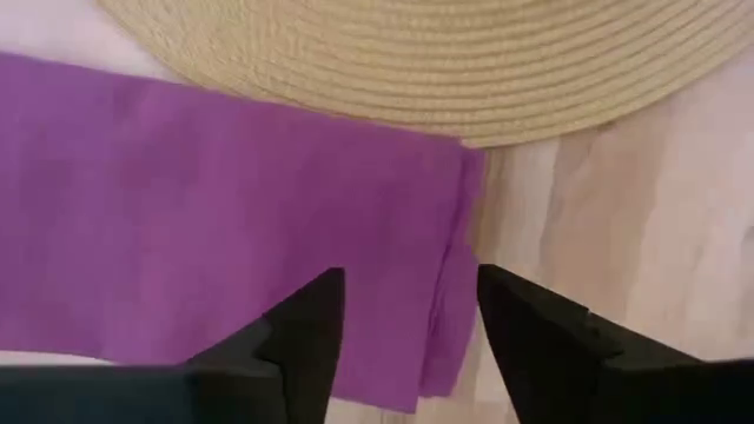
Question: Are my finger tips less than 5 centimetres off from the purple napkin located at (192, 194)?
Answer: No.

